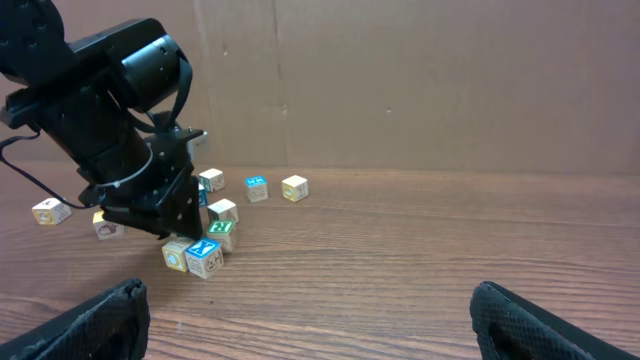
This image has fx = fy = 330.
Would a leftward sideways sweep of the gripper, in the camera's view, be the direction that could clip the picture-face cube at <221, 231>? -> Yes.
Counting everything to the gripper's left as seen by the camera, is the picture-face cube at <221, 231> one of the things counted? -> Yes.
